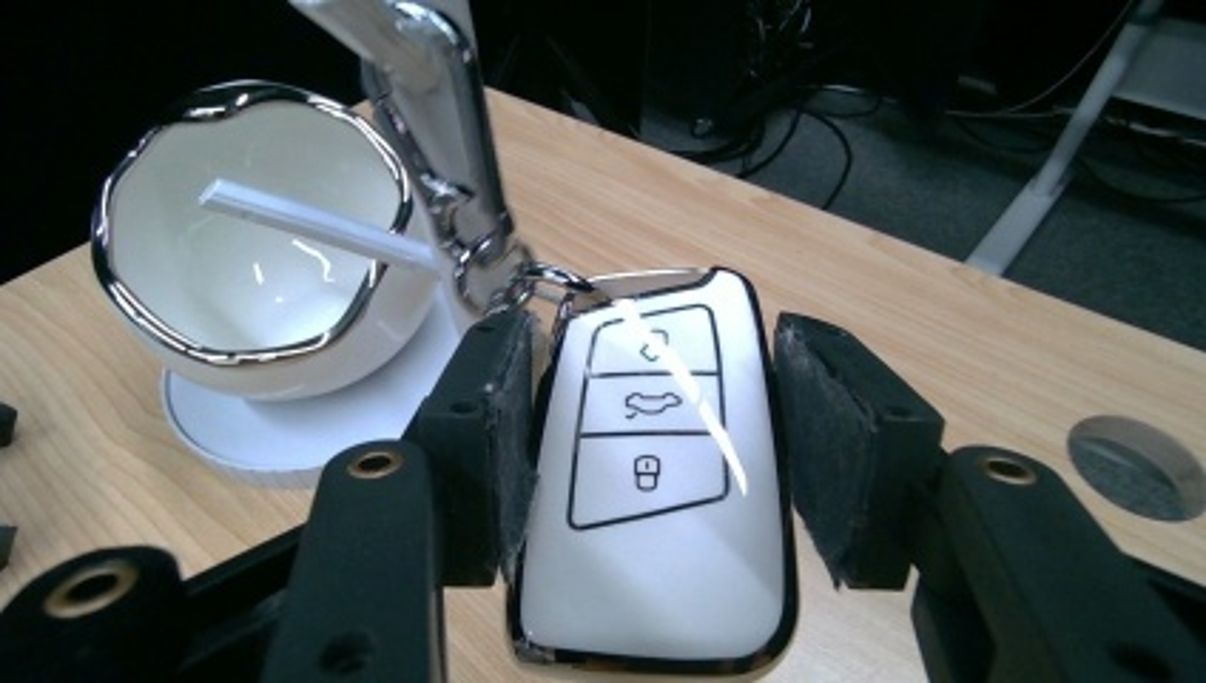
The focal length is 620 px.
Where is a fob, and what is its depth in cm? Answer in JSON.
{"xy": [655, 570], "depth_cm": 8.5}
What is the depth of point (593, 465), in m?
0.095
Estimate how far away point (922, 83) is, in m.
1.317
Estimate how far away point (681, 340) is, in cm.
11.3
